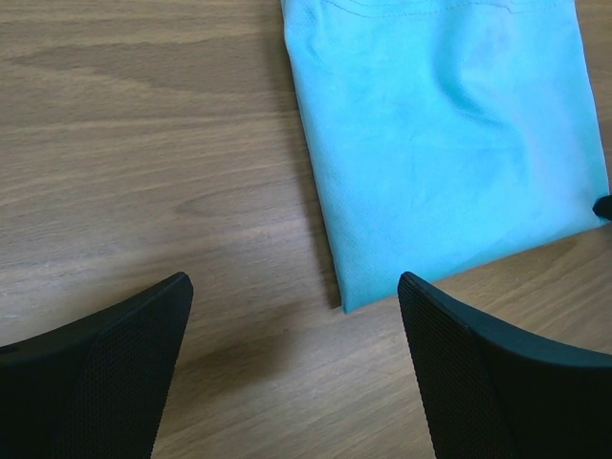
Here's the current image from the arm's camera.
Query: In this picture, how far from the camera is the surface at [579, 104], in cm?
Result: That's 26.0 cm.
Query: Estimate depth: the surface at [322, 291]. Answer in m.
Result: About 0.191 m from the camera.
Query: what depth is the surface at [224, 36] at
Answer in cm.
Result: Close to 18.7 cm.
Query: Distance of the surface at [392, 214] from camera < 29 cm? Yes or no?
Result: yes
